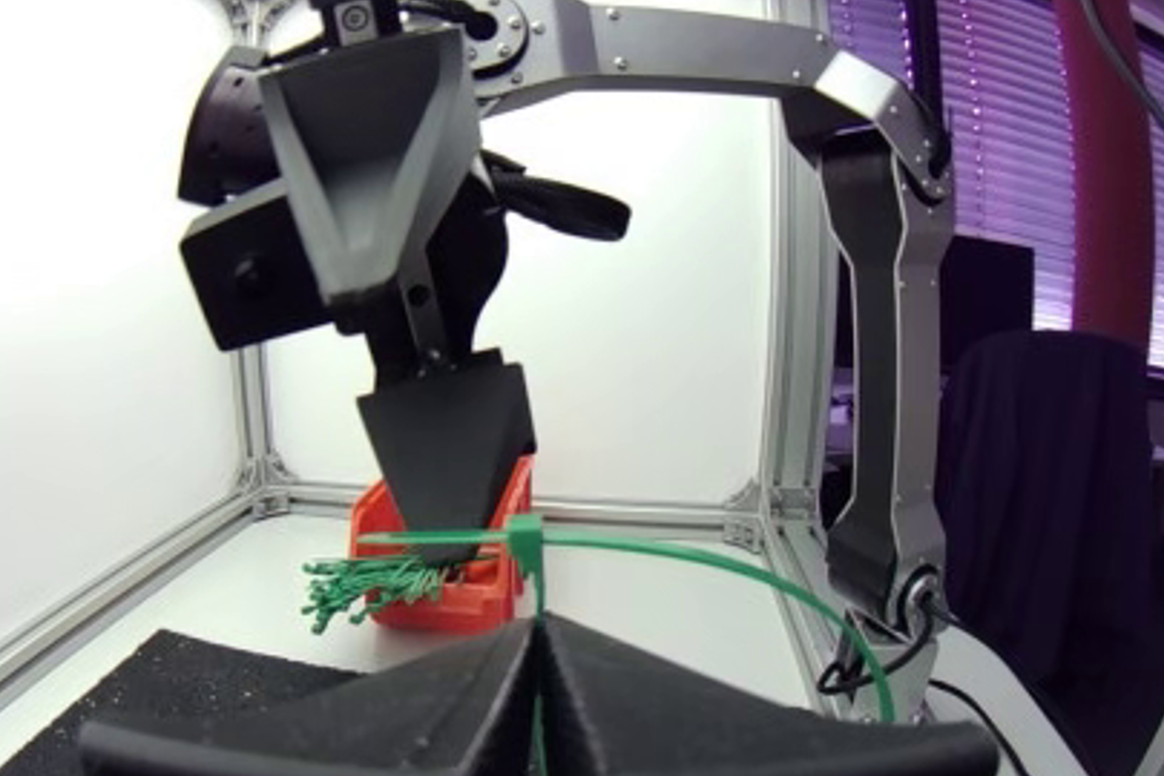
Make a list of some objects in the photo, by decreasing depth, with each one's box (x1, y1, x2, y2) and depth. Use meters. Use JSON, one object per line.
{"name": "black monitor", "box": [833, 236, 1035, 374], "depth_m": 1.490}
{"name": "red plastic bin", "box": [348, 454, 532, 635], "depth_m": 0.538}

